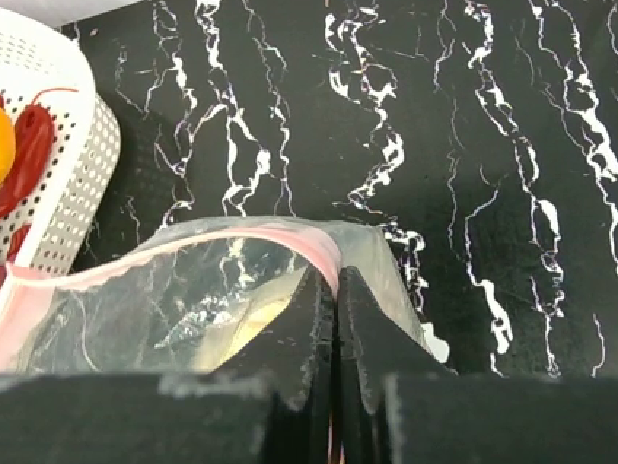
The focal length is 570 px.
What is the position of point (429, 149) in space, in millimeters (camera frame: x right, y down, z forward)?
(94, -64, 438)

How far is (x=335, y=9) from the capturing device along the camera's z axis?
0.479 meters

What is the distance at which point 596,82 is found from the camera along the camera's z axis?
16.45 inches

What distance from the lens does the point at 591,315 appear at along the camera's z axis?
1.281 feet

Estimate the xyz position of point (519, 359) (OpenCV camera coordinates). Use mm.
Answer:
(148, 89, 397)

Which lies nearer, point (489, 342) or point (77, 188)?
point (489, 342)

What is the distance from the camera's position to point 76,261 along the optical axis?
0.489 meters

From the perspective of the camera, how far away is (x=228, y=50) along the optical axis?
0.495 m

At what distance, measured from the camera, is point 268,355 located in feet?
0.292

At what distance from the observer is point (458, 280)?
1.364ft

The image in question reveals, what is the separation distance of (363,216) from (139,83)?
0.777ft

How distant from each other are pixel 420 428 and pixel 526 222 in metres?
0.409

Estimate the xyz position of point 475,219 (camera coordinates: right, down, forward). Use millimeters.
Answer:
(125, -9, 421)

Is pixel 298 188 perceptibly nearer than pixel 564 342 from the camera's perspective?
No

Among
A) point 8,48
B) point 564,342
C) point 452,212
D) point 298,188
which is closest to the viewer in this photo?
point 564,342

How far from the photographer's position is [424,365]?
83mm

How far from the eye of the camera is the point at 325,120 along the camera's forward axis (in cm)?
46.2

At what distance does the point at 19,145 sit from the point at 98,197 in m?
0.081

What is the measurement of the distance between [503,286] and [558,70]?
0.570 feet

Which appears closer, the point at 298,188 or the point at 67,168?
the point at 67,168

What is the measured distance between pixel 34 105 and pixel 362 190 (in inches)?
11.18

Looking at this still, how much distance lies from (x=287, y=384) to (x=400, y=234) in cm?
36.3

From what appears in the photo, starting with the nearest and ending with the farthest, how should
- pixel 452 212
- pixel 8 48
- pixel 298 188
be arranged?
pixel 452 212
pixel 298 188
pixel 8 48
